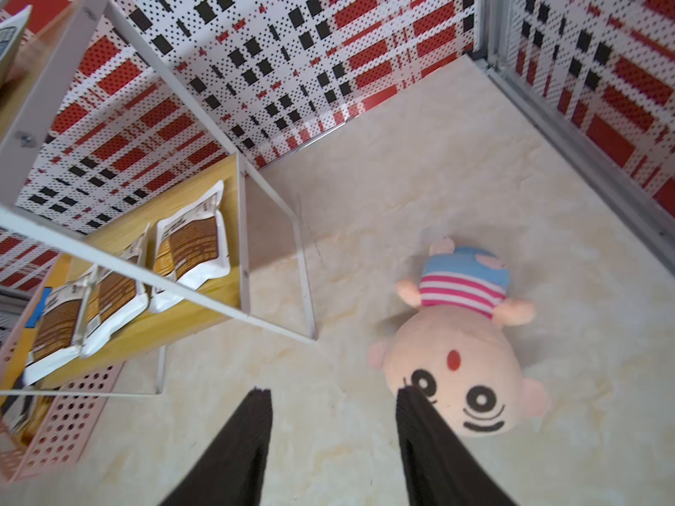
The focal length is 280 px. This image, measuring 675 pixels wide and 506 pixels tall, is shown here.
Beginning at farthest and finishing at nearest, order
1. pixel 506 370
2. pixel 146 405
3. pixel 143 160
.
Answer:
pixel 143 160, pixel 146 405, pixel 506 370

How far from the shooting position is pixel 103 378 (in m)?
0.49

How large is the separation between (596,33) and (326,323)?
463mm

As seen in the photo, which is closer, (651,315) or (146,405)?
(651,315)

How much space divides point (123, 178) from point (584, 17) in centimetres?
77.1

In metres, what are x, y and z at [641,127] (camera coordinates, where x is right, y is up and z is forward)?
(0.345, 0.133, 0.329)

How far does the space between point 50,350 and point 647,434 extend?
579mm

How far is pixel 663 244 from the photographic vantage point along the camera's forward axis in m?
0.32

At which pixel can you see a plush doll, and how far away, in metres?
(457, 368), 0.238 metres

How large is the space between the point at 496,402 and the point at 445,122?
15.29 inches

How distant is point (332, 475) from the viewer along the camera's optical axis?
12.86 inches

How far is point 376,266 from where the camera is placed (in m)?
0.41

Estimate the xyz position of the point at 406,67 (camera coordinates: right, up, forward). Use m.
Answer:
(0.127, 0.320, 0.523)

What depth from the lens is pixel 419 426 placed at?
7.6 centimetres

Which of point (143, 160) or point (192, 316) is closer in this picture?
point (192, 316)

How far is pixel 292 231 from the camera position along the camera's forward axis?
0.49 metres

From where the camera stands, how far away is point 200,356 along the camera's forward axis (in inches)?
18.03

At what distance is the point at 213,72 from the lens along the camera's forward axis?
1.509 ft
